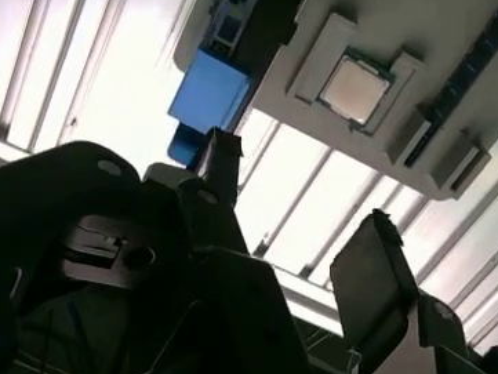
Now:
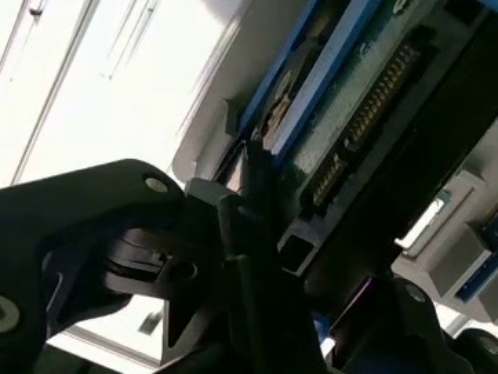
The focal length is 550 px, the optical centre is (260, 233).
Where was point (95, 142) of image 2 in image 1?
[114, 42]
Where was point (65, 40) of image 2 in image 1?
out of view
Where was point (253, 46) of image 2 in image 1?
out of view
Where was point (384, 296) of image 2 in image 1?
[274, 56]
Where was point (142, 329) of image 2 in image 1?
hidden
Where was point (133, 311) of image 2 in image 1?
hidden
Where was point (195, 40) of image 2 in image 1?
out of view
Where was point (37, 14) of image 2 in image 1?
out of view
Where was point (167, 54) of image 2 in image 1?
out of view
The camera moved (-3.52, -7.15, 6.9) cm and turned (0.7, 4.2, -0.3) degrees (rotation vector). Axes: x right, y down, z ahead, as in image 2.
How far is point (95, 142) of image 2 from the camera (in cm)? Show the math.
Same point in image 1: (114, 42)
Lens distortion: small
With the camera's turn undone = (114, 42) rotated by (-0.7, -4.2, 0.3) degrees = (72, 44)
Parallax in y = 44 − 142 = -98 px
Pixels from centre = 44 − 233 = -189 px
Depth = (focal length × move down − pixels from centre × move ahead) / parallax = (550 × (-7.15) − (-189) × 6.9) / (-98) = (-3932.5 − (-1304.1)) / (-98) = -2628.4 / (-98) = 26.8 cm
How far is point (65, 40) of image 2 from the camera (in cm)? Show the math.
Same point in image 1: out of view, so can't triangulate
Depth ≈ 24.1 cm
